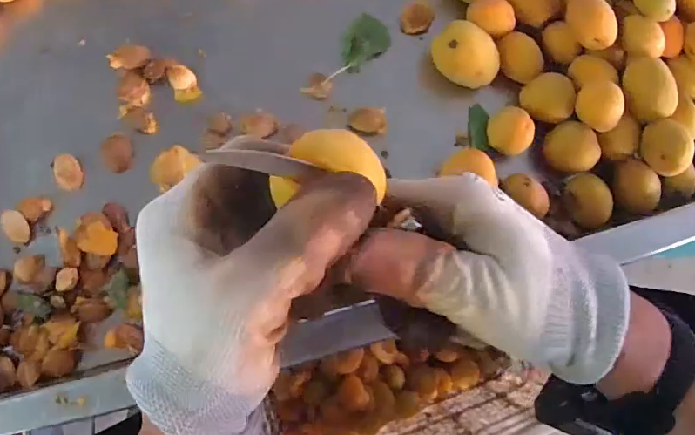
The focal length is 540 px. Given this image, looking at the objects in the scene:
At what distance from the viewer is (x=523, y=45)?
37.8 centimetres

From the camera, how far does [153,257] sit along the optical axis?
0.197 metres

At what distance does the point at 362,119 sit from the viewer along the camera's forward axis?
358mm

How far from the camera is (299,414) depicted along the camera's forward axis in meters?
0.660

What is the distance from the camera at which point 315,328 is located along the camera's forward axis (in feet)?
1.070

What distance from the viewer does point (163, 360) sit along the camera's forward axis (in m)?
0.185

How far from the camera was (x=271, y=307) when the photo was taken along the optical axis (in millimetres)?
177

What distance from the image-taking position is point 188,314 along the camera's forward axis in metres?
0.183

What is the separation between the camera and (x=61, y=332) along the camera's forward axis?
321mm
